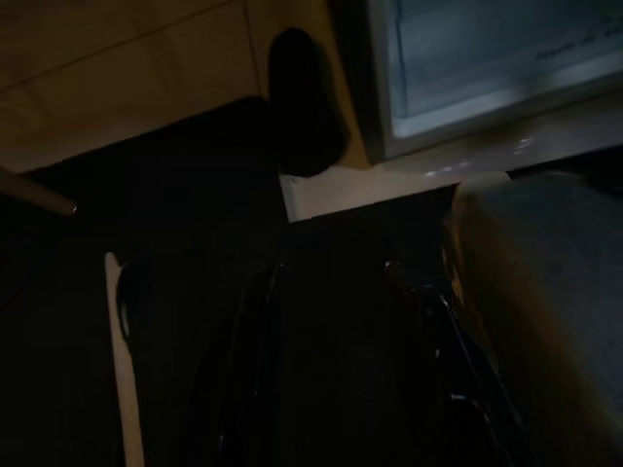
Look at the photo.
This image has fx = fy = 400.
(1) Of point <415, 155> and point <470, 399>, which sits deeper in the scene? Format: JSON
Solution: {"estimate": "point <415, 155>"}
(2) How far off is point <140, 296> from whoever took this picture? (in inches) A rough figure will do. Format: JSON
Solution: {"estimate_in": 26}
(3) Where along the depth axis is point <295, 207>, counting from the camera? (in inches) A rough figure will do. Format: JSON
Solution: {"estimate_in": 24}
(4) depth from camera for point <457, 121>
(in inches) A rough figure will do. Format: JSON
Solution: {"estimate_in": 19}
